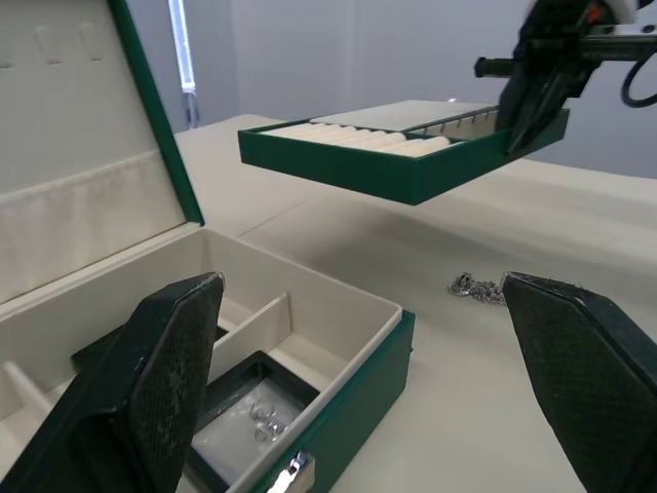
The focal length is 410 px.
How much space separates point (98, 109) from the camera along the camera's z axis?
0.255m

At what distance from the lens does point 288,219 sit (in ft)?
1.399

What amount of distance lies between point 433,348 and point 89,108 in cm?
26.7

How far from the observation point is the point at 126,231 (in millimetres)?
271

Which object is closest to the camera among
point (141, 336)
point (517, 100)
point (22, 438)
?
point (141, 336)

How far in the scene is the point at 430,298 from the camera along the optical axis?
1.033 ft

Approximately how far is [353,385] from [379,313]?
52 millimetres

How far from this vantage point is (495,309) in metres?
0.301

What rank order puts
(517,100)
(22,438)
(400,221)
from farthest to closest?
1. (400,221)
2. (517,100)
3. (22,438)

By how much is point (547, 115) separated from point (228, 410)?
0.843 feet

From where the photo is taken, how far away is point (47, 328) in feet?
0.722

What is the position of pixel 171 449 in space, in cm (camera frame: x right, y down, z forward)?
(-2.6, 3.4, 6.8)

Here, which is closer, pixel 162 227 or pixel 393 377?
pixel 393 377

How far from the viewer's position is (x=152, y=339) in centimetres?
6.4

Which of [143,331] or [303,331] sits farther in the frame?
[303,331]

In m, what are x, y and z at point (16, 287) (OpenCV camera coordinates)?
(-0.173, 0.022, 0.226)

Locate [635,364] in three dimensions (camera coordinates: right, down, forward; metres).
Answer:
(0.047, 0.018, 0.060)

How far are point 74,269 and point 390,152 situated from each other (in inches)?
7.95

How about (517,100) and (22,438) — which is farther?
(517,100)

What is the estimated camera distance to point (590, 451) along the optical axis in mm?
69

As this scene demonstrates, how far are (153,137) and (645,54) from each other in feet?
1.019

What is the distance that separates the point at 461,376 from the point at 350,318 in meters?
0.079

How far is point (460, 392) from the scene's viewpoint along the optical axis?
0.771ft
